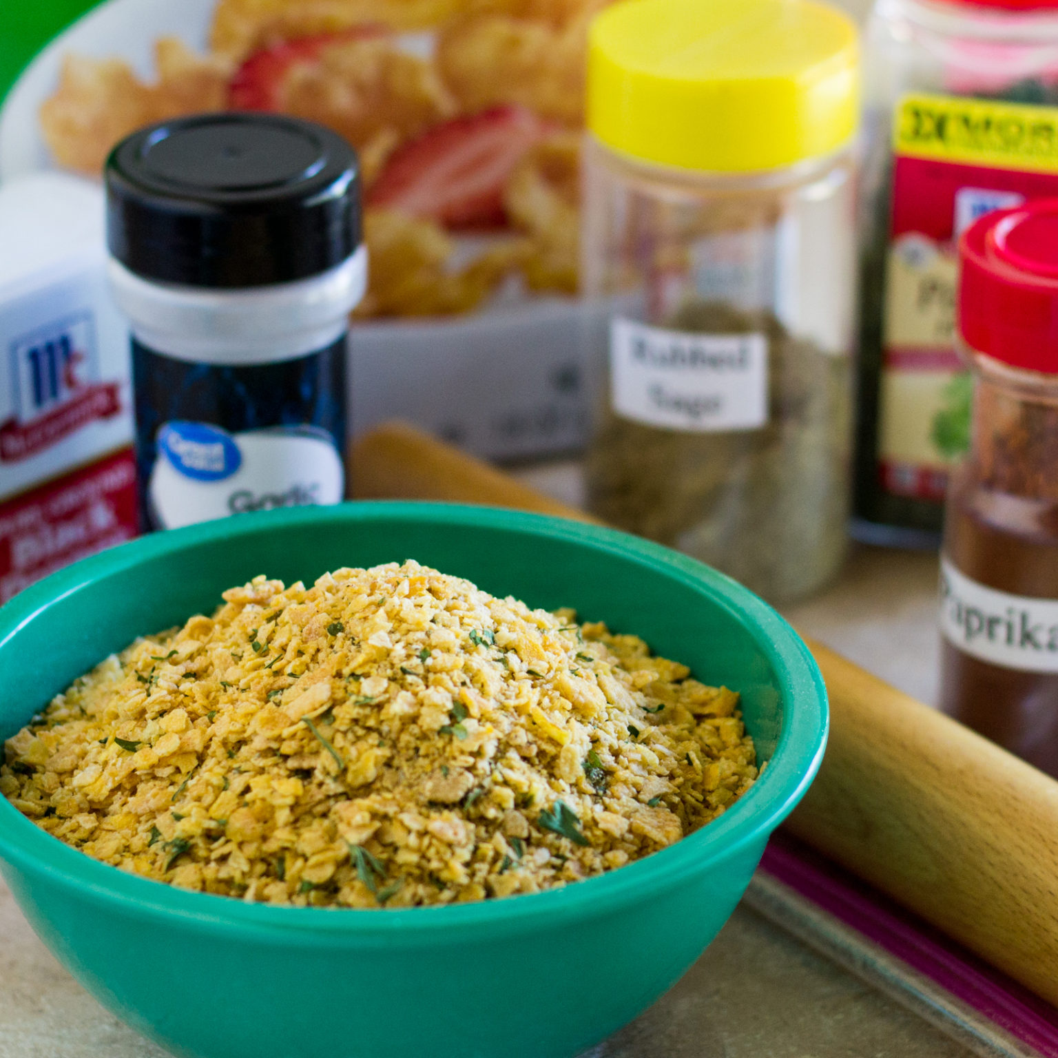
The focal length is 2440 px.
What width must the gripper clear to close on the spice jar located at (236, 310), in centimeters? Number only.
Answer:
4.4
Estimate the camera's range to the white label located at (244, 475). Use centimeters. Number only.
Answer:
46.9
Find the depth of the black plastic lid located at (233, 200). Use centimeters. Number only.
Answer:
43.8
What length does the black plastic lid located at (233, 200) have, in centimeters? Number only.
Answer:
4.6
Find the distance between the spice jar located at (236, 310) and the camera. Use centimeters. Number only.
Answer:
44.9
